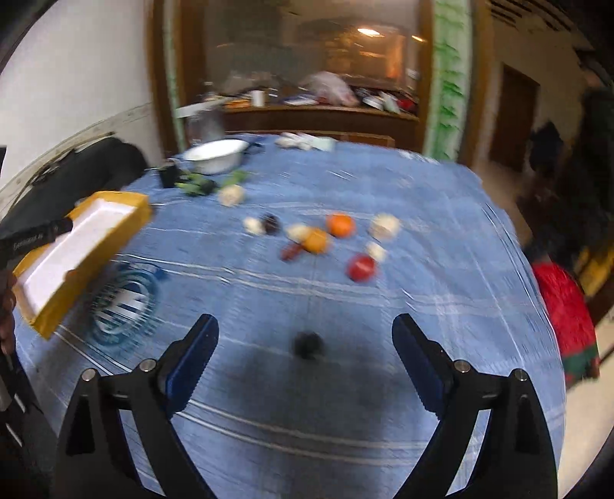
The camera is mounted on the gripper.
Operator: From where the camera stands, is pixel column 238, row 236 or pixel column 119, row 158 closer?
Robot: pixel column 238, row 236
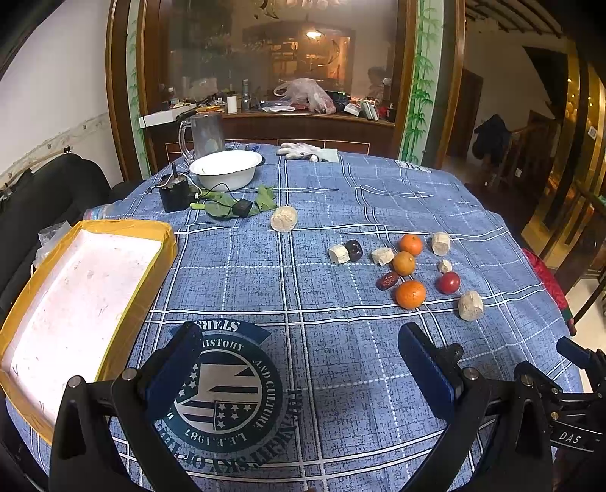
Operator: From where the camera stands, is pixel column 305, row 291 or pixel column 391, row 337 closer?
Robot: pixel column 391, row 337
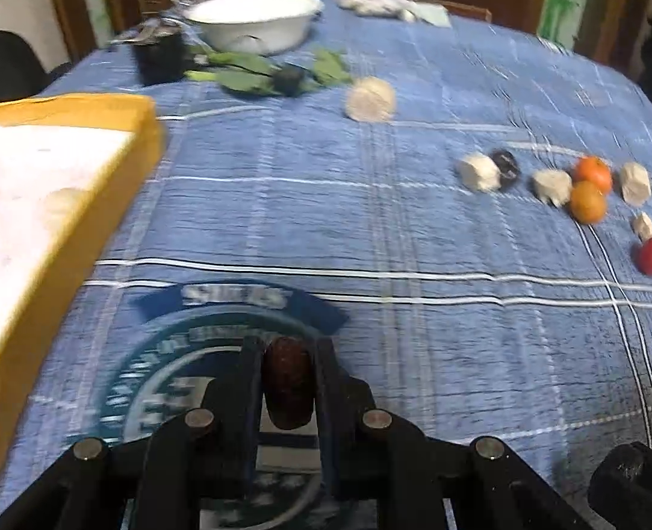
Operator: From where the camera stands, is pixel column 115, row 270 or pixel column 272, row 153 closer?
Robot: pixel column 115, row 270
